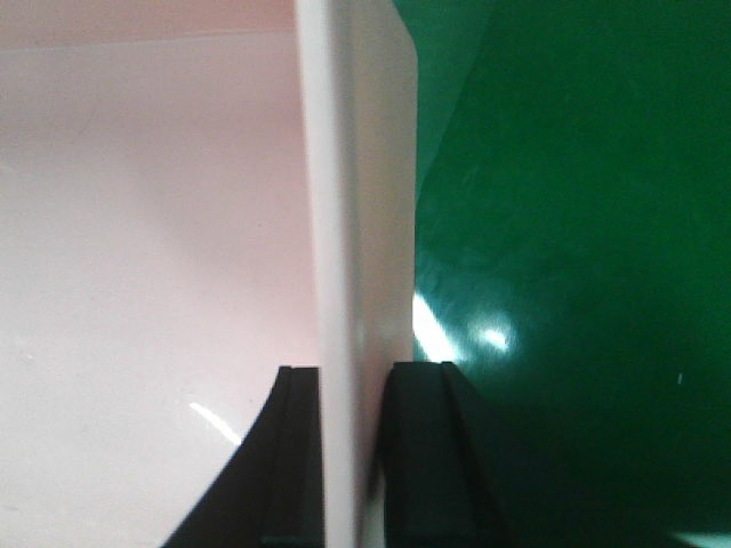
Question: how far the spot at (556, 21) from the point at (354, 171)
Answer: 318 millimetres

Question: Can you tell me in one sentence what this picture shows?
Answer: A close-up of dark gripper fingers on either side of the edge of a pale pinkish-white panel or container wall, with a shiny dark green surface to the right.

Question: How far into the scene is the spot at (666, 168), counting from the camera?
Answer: 327 millimetres

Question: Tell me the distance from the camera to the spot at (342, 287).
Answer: 79 millimetres

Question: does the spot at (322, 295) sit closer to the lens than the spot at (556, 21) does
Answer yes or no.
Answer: yes

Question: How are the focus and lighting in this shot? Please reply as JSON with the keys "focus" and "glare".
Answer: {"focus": "soft and blurry", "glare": "bright reflections on the shiny surfaces"}

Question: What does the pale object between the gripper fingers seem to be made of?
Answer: Smooth, glossy material, probably plastic

